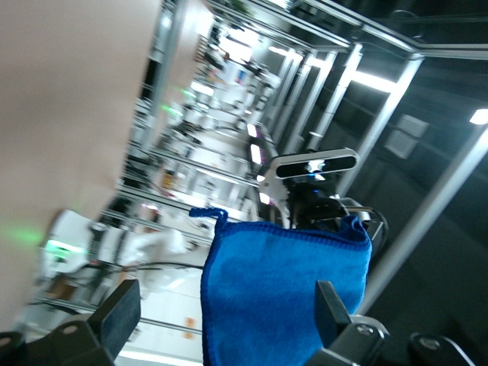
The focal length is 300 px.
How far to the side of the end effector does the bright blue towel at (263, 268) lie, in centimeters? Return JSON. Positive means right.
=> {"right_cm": 2.2}
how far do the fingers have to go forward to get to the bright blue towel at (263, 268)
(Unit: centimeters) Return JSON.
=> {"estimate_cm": 4.6}
